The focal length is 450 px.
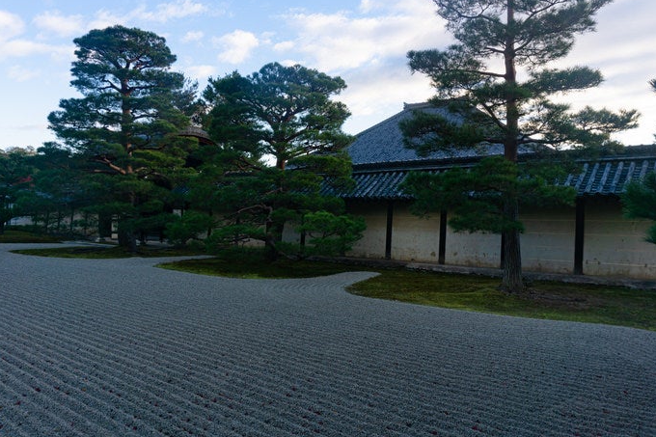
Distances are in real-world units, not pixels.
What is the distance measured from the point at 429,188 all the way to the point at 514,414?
18.0ft

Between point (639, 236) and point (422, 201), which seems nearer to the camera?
point (422, 201)

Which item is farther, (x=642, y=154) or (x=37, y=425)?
(x=642, y=154)

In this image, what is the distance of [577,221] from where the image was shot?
1058 centimetres

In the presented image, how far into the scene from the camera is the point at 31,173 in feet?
66.0

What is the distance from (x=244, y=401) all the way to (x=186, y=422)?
0.44 metres

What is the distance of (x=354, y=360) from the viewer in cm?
411

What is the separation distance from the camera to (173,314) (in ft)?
19.0

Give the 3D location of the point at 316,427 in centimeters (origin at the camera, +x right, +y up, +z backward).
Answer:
(-7, -127, -274)

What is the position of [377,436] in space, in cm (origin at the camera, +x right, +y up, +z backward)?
(29, -129, -266)

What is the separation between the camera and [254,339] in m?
4.70

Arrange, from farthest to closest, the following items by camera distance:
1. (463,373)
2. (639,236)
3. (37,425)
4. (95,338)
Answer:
(639,236)
(95,338)
(463,373)
(37,425)

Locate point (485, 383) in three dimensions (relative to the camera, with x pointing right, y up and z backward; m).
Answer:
(1.25, -1.31, -3.60)

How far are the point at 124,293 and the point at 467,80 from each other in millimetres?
7111

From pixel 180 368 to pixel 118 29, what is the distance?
44.5ft

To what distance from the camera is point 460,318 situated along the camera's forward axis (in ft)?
20.1

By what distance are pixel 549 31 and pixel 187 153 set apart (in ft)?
34.7

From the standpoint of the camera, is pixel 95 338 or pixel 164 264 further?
pixel 164 264

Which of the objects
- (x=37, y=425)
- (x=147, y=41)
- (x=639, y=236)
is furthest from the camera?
(x=147, y=41)

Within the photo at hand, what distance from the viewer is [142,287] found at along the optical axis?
25.7 feet

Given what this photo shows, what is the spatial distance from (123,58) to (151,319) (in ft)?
39.2

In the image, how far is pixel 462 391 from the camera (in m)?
3.41

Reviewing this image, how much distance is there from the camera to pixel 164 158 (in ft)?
45.4
